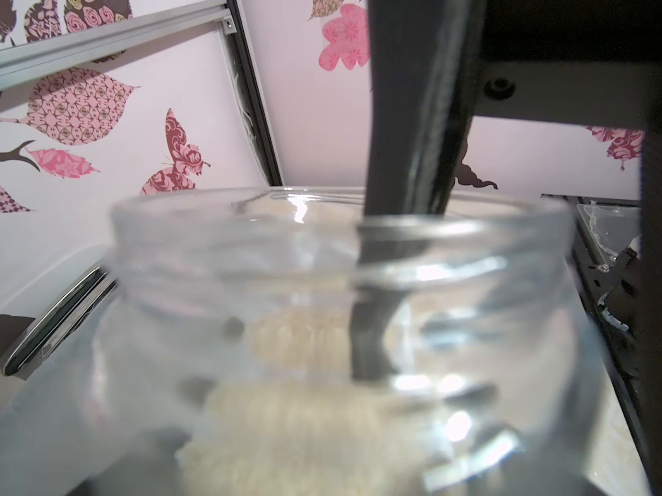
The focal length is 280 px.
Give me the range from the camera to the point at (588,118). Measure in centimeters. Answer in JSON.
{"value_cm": 7.0}

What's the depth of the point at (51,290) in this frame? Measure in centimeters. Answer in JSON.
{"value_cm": 39.4}

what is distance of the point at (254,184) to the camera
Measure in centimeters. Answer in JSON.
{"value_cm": 84.0}

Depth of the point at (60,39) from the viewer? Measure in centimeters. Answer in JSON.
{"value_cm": 32.8}

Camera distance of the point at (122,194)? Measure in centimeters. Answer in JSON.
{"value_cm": 47.4}

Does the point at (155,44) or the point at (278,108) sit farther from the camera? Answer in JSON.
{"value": "point at (278,108)"}

